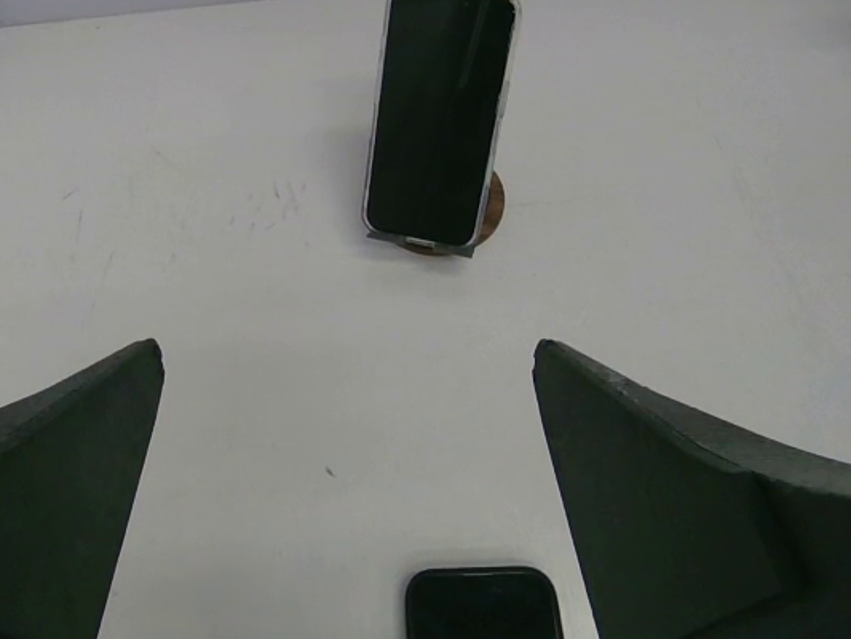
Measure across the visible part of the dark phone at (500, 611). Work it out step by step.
Real size: about 7.4 cm
Edges: (406, 611), (558, 611)
Size in the image = 558 - 406 = 152 px
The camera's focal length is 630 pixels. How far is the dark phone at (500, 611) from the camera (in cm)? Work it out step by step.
Distance from the camera = focal length * real size / size in the image = 630 * 7.4 / 152 = 30.7 cm
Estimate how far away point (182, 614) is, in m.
0.32
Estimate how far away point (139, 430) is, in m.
0.13
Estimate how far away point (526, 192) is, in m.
0.44
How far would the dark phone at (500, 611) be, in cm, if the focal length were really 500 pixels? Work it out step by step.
Distance from the camera = focal length * real size / size in the image = 500 * 7.4 / 152 = 24.3 cm
